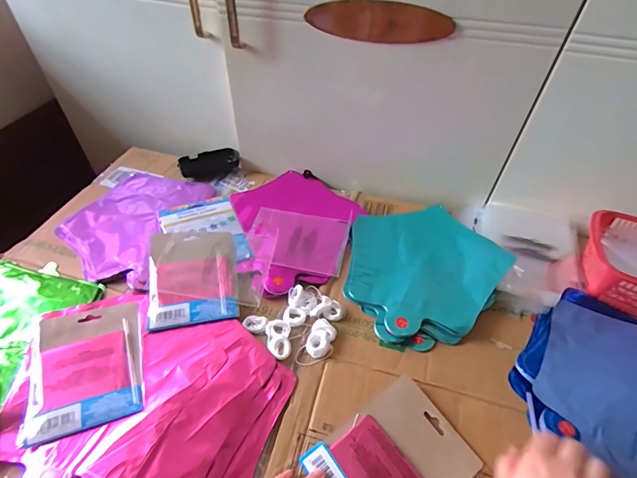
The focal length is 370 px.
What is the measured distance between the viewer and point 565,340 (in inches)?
18.89

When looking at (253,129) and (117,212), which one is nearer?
(117,212)

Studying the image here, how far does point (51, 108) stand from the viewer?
3.001 ft

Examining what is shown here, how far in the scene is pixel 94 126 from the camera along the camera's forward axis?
3.921 ft

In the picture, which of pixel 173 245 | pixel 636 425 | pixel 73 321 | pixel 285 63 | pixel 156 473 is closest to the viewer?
pixel 156 473

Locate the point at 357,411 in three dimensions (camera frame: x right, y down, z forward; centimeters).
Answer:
(4.3, 19.2, 41.2)

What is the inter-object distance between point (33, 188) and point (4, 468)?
25.78 inches

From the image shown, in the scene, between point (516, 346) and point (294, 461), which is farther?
point (516, 346)

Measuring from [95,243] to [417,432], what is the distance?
52.8 centimetres

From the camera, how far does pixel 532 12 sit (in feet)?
2.423

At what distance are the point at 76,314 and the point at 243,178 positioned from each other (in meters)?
0.369

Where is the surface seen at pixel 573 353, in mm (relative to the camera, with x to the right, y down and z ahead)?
(317, 142, 469)

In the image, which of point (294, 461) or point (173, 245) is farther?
point (173, 245)

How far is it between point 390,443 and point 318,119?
0.506 m

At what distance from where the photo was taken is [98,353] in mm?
434

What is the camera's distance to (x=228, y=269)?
1.714 ft

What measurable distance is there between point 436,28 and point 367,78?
0.472 feet

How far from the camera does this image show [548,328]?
489mm

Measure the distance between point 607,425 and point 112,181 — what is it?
0.833 meters

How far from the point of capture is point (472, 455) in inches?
15.34

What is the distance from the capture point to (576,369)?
0.451 meters

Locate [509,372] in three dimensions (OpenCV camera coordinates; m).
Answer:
(0.232, 0.163, 0.457)

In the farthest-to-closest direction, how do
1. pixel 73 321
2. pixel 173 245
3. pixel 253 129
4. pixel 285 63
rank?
pixel 253 129, pixel 285 63, pixel 173 245, pixel 73 321
